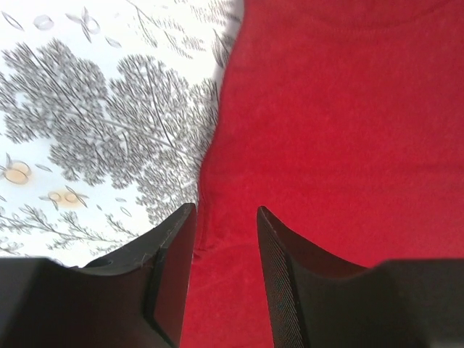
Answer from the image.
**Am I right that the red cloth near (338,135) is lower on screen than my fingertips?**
no

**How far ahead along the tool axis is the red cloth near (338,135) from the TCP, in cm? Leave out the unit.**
5.4

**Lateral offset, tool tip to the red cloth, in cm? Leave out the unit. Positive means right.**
7.3

